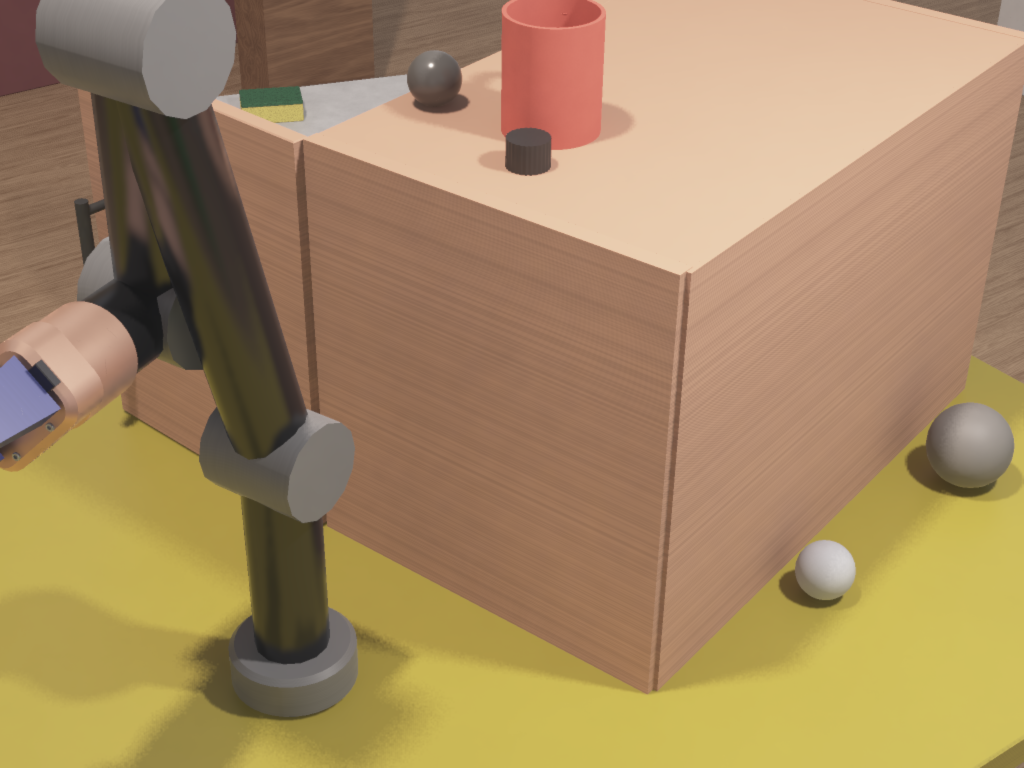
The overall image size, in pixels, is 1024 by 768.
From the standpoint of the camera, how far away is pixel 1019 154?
3.656 m

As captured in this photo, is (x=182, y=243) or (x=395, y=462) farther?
(x=395, y=462)

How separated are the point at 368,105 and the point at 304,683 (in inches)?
64.53

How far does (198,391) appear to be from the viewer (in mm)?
1324

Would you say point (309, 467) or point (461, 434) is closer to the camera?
point (309, 467)

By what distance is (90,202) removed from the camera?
3393 mm

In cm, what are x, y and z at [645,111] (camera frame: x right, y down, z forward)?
(9.6, -19.6, 115.8)

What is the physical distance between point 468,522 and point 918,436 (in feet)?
1.493

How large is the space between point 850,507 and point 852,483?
0.066 ft

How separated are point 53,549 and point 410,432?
313 millimetres

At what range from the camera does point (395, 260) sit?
3.616 feet

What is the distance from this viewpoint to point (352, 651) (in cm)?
111.8

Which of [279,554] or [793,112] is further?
[793,112]

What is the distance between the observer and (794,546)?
1256 mm

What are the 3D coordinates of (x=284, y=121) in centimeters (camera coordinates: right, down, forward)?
(-35.7, -41.2, 252.7)

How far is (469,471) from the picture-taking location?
114.9 centimetres

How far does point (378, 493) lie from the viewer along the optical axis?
1227 millimetres
